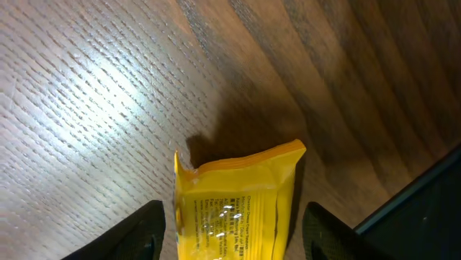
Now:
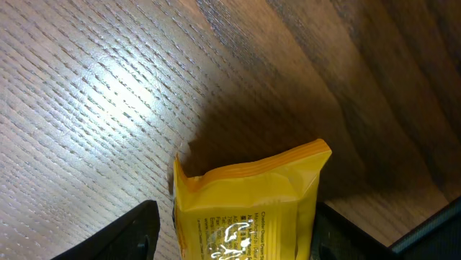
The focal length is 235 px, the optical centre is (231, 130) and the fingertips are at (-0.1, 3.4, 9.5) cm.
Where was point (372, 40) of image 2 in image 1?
[329, 63]
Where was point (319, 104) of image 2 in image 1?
[286, 112]
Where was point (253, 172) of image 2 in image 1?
[242, 165]
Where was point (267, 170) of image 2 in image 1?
[253, 164]
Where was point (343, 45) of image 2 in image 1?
[305, 66]
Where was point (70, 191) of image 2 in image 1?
[64, 182]
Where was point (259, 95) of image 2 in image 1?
[238, 103]
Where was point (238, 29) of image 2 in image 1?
[222, 48]
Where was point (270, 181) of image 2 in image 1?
[255, 172]
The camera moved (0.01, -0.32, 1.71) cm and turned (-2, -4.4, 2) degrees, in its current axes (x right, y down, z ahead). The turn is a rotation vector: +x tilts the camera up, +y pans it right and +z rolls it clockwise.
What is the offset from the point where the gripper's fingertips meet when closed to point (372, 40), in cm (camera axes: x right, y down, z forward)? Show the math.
Same point in image 1: (329, 63)
Lens distortion: small
With the camera's turn undone = (329, 63) rotated by (2, 4.4, -2) degrees = (349, 48)
Parallax in x = 349 - 372 = -23 px
Pixels from centre = 349 - 231 = 118 px
Depth = (focal length · move right - pixels from centre · move ahead) / parallax = (235 · 0.01 - 118 · 1.71) / (-23) = (2.35 - 201.78) / (-23) = -199.43 / (-23) = 8.7 cm
Right of the camera = (x - centre x) · depth / focal length = (372 - 231) · 8.7 / 235 = 5.2 cm
Down from the camera = (y - centre y) · depth / focal length = (40 - 130) · 8.7 / 235 = -3.3 cm
From the fingertips = (right, down, depth) - fingertips = (5.2, -3.3, 8.7) - (-0.1, 3.4, 9.5) = (5.3, -6.7, -0.8) cm
Between the fingers? no
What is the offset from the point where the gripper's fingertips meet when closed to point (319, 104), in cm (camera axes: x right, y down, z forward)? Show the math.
Same point in image 1: (286, 112)
Lens distortion: small
With the camera's turn undone = (286, 112) rotated by (2, 4.4, -2) degrees = (305, 101)
Parallax in x = 305 - 319 = -14 px
Pixels from centre = 305 - 231 = 74 px
Depth = (focal length · move right - pixels from centre · move ahead) / parallax = (235 · 0.01 - 74 · 1.71) / (-14) = (2.35 - 126.54) / (-14) = -124.19 / (-14) = 8.9 cm
Right of the camera = (x - centre x) · depth / focal length = (319 - 231) · 8.9 / 235 = 3.3 cm
Down from the camera = (y - centre y) · depth / focal length = (104 - 130) · 8.9 / 235 = -1.0 cm
From the fingertips = (right, down, depth) - fingertips = (3.3, -1.0, 8.9) - (-0.1, 3.4, 9.5) = (3.4, -4.4, -0.6) cm
Between the fingers? no
